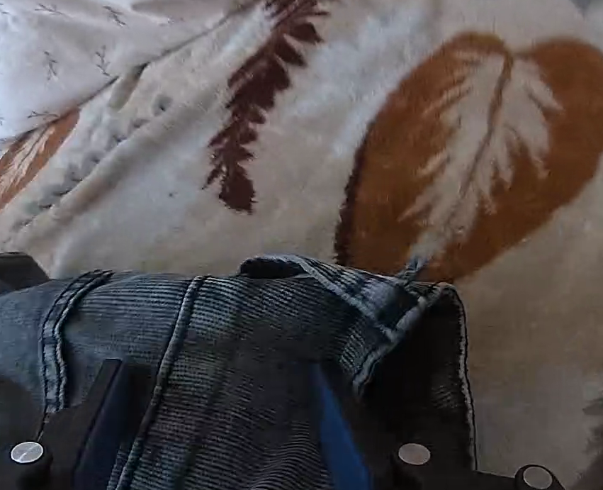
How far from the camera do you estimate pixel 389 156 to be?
6.92 inches

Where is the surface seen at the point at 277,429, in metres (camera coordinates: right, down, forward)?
(-0.005, 0.046, 0.102)

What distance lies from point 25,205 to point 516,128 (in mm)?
321

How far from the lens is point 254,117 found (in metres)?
0.22

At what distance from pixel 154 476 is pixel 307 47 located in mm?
224

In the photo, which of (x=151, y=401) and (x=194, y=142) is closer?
(x=151, y=401)

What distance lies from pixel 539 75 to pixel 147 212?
205 mm

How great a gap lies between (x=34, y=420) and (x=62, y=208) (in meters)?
0.16

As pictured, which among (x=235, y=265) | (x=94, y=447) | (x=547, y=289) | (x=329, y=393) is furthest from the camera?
(x=235, y=265)

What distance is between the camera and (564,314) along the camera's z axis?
12.0cm

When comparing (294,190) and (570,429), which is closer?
(570,429)

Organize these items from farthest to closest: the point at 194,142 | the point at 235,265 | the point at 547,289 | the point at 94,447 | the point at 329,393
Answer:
the point at 194,142 → the point at 235,265 → the point at 547,289 → the point at 329,393 → the point at 94,447

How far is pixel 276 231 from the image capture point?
180 mm

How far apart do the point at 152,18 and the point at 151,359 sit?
10.67 inches

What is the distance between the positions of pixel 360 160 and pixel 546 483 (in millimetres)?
142

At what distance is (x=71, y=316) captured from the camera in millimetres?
124

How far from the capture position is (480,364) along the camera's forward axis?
0.12 meters

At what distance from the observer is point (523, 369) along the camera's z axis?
0.12 meters

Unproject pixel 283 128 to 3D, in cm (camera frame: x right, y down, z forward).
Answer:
(-0.7, -5.6, 20.7)

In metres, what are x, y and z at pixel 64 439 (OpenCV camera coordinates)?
(-0.045, 0.039, 0.070)

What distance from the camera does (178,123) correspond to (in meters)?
0.24

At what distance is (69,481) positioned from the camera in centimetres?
6.0

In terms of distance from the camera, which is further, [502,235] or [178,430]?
[502,235]
